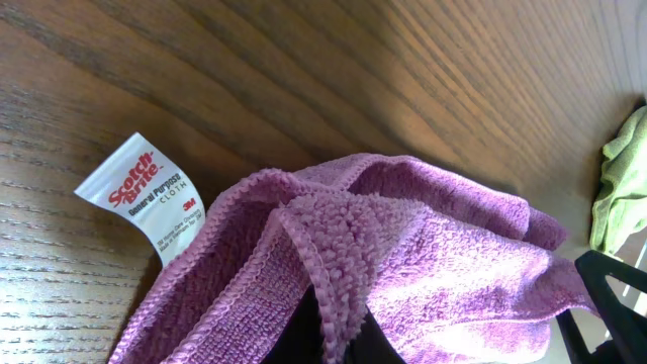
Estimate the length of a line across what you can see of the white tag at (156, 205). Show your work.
Actual size ≈ 3.2 cm
Opposite edges: (104, 161), (193, 236)
Size in the image = √((193 - 104)² + (236 - 161)²) = 116 px
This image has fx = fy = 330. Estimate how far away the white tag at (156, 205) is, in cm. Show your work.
Distance = focal length × actual size / size in the image = 330 × 3.2 / 116 = 9.1 cm
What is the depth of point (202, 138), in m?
0.10
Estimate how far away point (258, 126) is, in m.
0.11
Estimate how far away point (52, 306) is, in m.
0.09
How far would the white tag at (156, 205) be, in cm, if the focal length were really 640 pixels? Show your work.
Distance = focal length × actual size / size in the image = 640 × 3.2 / 116 = 17.7 cm
